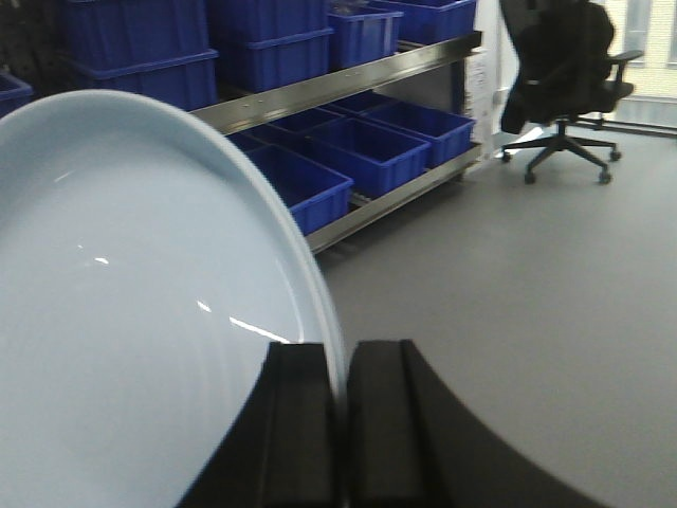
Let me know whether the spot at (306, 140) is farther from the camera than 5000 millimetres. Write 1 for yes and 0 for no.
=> 0
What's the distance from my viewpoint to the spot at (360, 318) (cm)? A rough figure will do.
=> The distance from the camera to the spot at (360, 318) is 188 centimetres.
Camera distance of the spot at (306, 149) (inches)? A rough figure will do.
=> Relative to the camera, the spot at (306, 149) sits at a depth of 101 inches.
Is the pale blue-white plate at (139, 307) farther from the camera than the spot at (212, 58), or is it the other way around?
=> Comparing how far the pale blue-white plate at (139, 307) and the spot at (212, 58) are from the camera, the farther is the spot at (212, 58).
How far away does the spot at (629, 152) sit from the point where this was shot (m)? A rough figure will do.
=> The range from the camera to the spot at (629, 152) is 3.05 metres.
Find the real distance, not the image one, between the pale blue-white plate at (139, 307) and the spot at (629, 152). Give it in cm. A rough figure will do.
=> A straight line from the pale blue-white plate at (139, 307) to the spot at (629, 152) would be 340 centimetres long.
